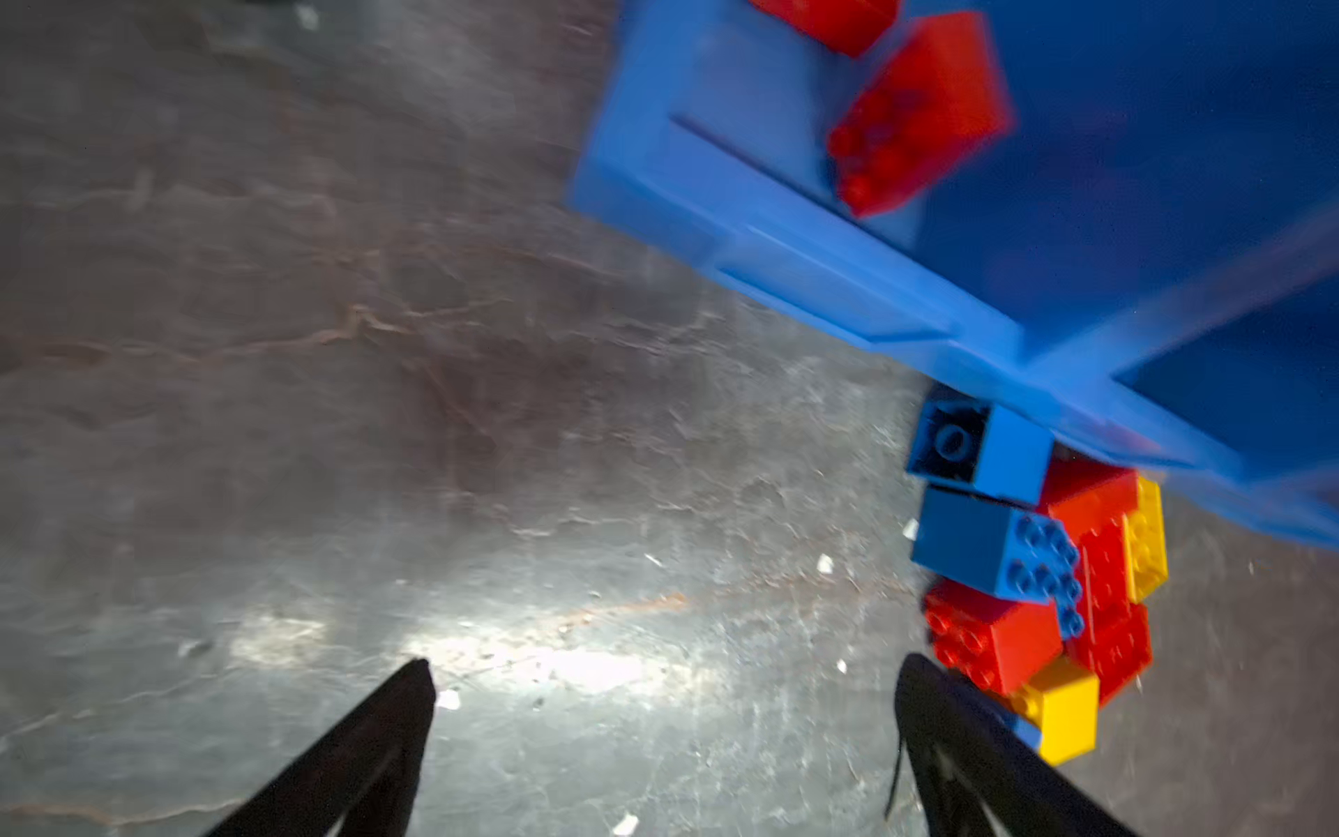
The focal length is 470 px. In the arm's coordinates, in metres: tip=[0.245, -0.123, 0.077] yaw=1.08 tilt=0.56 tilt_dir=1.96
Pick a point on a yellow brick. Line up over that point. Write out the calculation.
Yellow brick: at (1057, 699)
Spot straight below the gripper: (590, 566)
Offset right in the image ≈ 0.199 m
Offset up in the image ≈ -0.073 m
Image right, in the arm's axes = (cos(yaw), sin(yaw)) = (cos(1.08), sin(1.08)) = (0.471, 0.882)
Image up, in the arm's axes = (-sin(yaw), cos(yaw)) = (-0.882, 0.471)
Move = offset right × image right + offset up × image up = 0.199 × (0.471, 0.882) + (-0.073) × (-0.882, 0.471) = (0.158, 0.141) m
New position = tip + move = (0.245, -0.123) + (0.158, 0.141) = (0.403, 0.018) m
Distance to move = √(0.158² + 0.141²) = 0.212 m
Already lined up (within 0.02 m)? 0.212 ≥ 0.02, so no
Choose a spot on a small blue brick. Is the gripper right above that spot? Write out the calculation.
Small blue brick: at (983, 451)
Spot straight below the gripper: (590, 566)
Offset right in the image ≈ 0.145 m
Offset up in the image ≈ 0.033 m
Image right, in the arm's axes = (cos(yaw), sin(yaw)) = (cos(1.08), sin(1.08)) = (0.471, 0.882)
Image up, in the arm's axes = (-sin(yaw), cos(yaw)) = (-0.882, 0.471)
Move = offset right × image right + offset up × image up = 0.145 × (0.471, 0.882) + 0.033 × (-0.882, 0.471) = (0.039, 0.143) m
New position = tip + move = (0.245, -0.123) + (0.039, 0.143) = (0.284, 0.020) m
Distance to move = √(0.039² + 0.143²) = 0.148 m
Lined up (within 0.02 m)? 0.148 ≥ 0.02, so no
